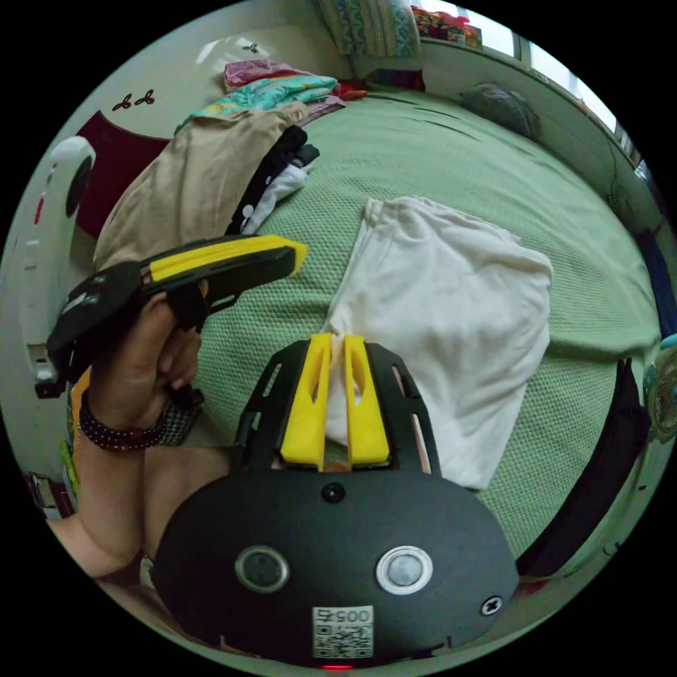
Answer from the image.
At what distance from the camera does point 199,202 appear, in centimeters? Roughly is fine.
Approx. 20 centimeters.
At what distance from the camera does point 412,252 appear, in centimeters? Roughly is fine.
Approx. 22 centimeters.
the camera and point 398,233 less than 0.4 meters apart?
Yes.
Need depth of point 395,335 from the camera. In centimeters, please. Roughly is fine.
Approx. 21 centimeters.
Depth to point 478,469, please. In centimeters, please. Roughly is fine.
Approx. 17 centimeters.
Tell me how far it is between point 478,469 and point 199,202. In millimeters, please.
Approx. 506 millimeters.
